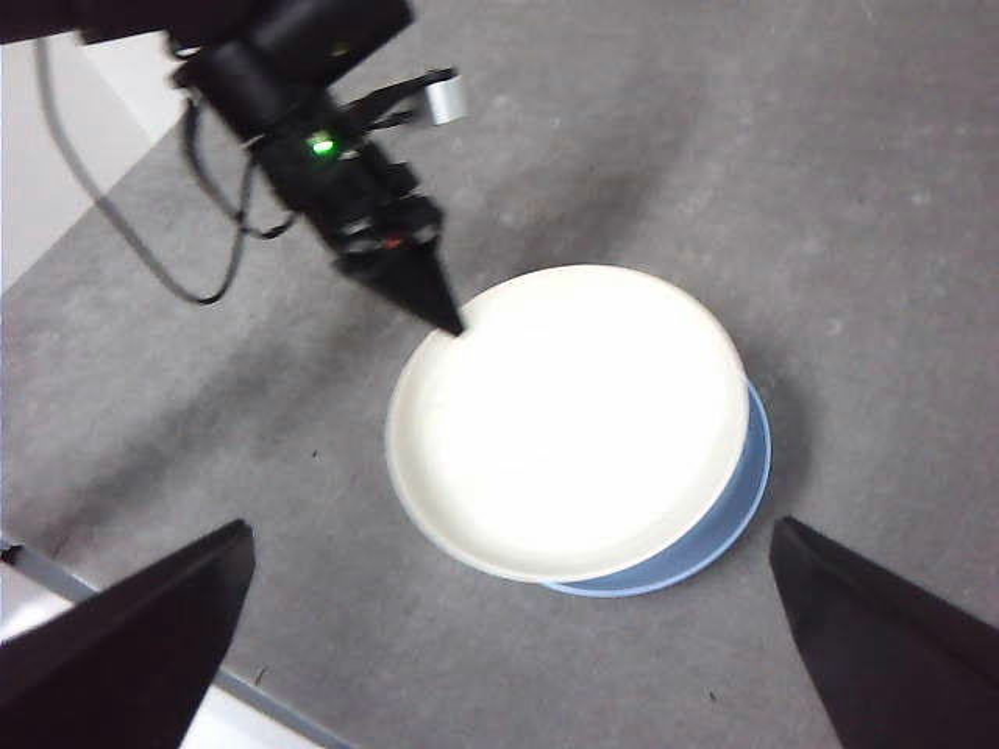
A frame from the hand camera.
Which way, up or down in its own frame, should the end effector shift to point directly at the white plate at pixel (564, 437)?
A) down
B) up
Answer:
A
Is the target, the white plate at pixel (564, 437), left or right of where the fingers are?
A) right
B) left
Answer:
A
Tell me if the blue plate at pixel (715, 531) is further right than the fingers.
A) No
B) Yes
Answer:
B
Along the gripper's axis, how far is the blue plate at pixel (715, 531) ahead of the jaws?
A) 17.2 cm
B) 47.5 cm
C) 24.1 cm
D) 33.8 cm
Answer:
C
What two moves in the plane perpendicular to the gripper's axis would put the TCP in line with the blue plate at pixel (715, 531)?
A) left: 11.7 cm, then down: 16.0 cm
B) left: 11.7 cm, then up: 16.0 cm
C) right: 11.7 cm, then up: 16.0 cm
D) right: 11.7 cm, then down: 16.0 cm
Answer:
D
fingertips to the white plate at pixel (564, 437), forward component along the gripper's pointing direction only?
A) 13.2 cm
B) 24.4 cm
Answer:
B
